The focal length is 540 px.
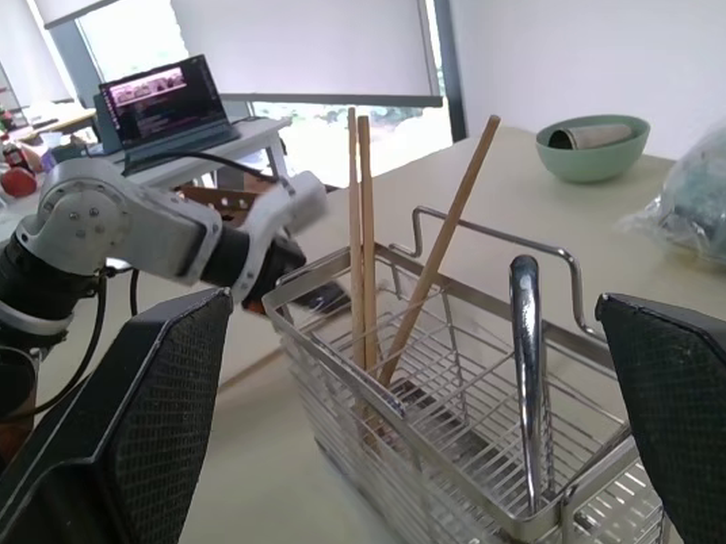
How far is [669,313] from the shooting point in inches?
3.31

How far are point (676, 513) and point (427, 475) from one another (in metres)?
0.153

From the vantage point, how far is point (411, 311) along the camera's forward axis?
299 millimetres

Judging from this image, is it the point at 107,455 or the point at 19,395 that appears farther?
the point at 19,395

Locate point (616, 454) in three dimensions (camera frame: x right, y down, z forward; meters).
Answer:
(0.082, 0.059, 0.175)

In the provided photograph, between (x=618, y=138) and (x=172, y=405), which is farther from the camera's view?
(x=618, y=138)

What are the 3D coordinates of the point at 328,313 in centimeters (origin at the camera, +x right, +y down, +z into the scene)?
(-2.2, 2.7, 34.5)

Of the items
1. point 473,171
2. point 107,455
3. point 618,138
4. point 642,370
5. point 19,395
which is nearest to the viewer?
point 107,455

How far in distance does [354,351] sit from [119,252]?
6.45 inches

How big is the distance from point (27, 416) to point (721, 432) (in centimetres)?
39.7

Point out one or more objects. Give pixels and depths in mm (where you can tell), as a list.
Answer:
- laptop (167, 96)
- metal spoon (524, 361): 235 mm

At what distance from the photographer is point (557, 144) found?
0.736 meters

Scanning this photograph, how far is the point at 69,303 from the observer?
13.39 inches

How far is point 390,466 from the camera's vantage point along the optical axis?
256mm

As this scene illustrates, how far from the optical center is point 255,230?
38.4 centimetres

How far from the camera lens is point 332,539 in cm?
32.1

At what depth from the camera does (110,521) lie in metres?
0.058

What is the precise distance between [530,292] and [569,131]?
0.555 m
